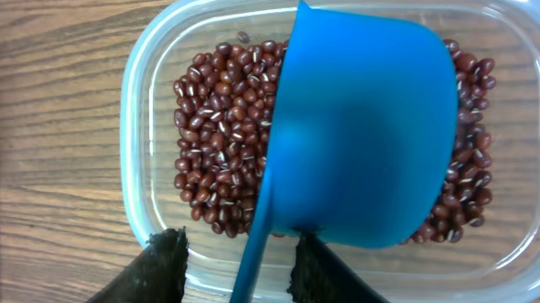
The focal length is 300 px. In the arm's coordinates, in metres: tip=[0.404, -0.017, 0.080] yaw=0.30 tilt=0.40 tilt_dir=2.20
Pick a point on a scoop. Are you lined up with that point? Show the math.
Scoop: at (361, 135)
Spot straight below the gripper: (256, 210)
Offset right in the picture ~ 0.035 m
Offset up in the picture ~ 0.035 m
Picture right, in the arm's axes = (cos(yaw), sin(yaw)) = (cos(0.30), sin(0.30)) = (0.955, 0.296)
Picture up, in the arm's axes = (-sin(yaw), cos(yaw)) = (-0.296, 0.955)
Move = offset right * picture right + offset up * picture up = 0.035 * (0.955, 0.296) + 0.035 * (-0.296, 0.955) = (0.023, 0.044) m
New position = tip + move = (0.404, -0.017) + (0.023, 0.044) = (0.427, 0.027) m
Length of the move = sqrt(0.023**2 + 0.044**2) = 0.050 m
Lined up (within 0.02 m)? 0.050 >= 0.02, so no
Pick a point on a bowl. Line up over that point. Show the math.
Bowl: at (478, 8)
Spot straight below the gripper: (256, 210)
Offset right in the picture ~ 0.114 m
Offset up in the picture ~ 0.100 m
Picture right, in the arm's axes = (cos(yaw), sin(yaw)) = (cos(0.30), sin(0.30)) = (0.955, 0.296)
Picture up, in the arm's axes = (-sin(yaw), cos(yaw)) = (-0.296, 0.955)
Move = offset right * picture right + offset up * picture up = 0.114 * (0.955, 0.296) + 0.100 * (-0.296, 0.955) = (0.079, 0.129) m
New position = tip + move = (0.404, -0.017) + (0.079, 0.129) = (0.483, 0.112) m
Length of the move = sqrt(0.079**2 + 0.129**2) = 0.151 m
Lined up to begin with (within 0.02 m)? 0.151 >= 0.02, so no
